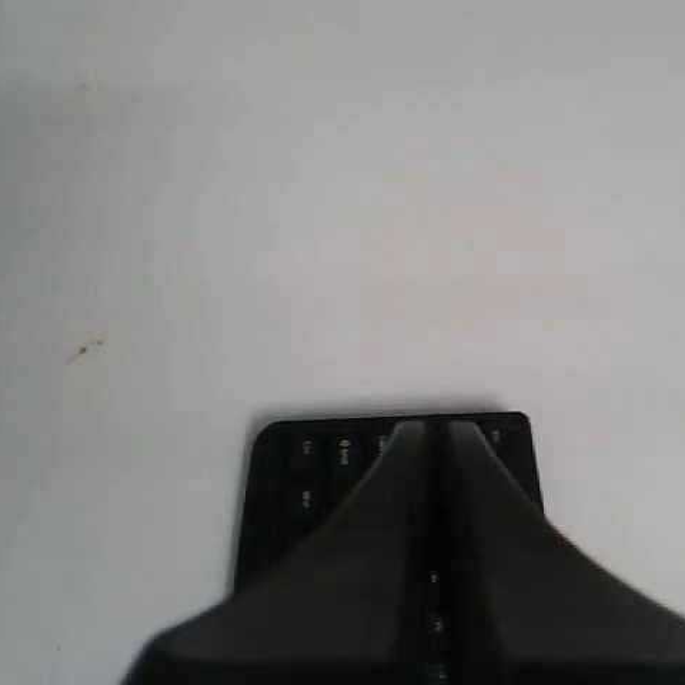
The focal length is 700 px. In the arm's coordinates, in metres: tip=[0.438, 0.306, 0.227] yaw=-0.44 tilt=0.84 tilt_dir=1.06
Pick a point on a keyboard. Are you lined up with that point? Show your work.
Keyboard: at (306, 467)
Where the gripper would land, going straight down: (376, 620)
Gap right in the picture ≈ -0.037 m
Gap up in the picture ≈ 0.065 m
Picture right, in the arm's axes = (cos(yaw), sin(yaw)) = (cos(-0.44), sin(-0.44)) = (0.905, -0.426)
Picture up, in the arm's axes = (-sin(yaw), cos(yaw)) = (0.426, 0.905)
Move = gap right × picture right + gap up × picture up = -0.037 × (0.905, -0.426) + 0.065 × (0.426, 0.905) = (-0.006, 0.075) m
Goal = tip + move = (0.438, 0.306) + (-0.006, 0.075) = (0.432, 0.381) m
Distance to move = √((-0.006)² + 0.075²) = 0.075 m
Lined up (within 0.02 m)? 0.075 ≥ 0.02, so no
